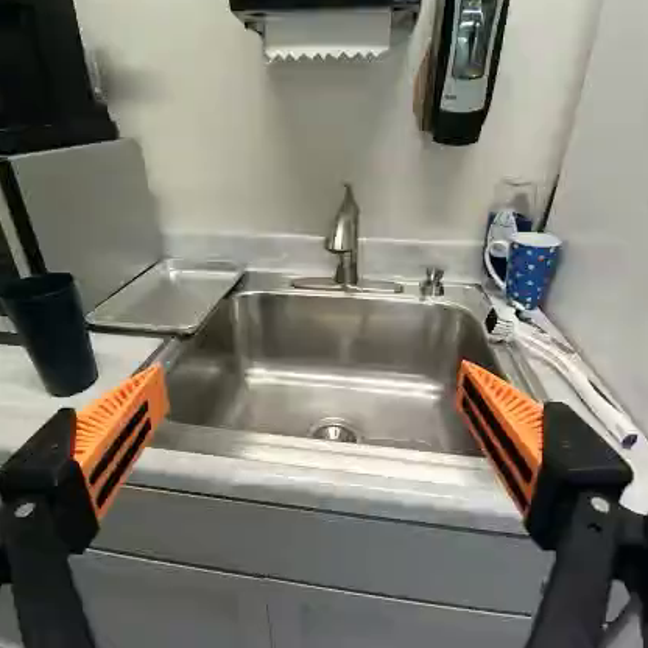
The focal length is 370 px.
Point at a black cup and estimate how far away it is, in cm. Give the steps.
Pixel: (50, 334)
Edges: (30, 278), (85, 386)
Span in pixels = √((85 − 30)² + (386 − 278)²) = 121 px
Real span ≈ 17.7 cm
Depth = focal length × real span / span in pixels = 370 × 17.7 / 121 = 54.1 cm
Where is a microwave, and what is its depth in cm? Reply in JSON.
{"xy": [77, 220], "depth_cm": 66.9}
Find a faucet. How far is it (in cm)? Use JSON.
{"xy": [345, 235], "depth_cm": 80.1}
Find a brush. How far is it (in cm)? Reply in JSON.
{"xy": [575, 377], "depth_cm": 54.9}
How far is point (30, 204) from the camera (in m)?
0.570
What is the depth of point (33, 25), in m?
0.583
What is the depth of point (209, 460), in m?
0.453
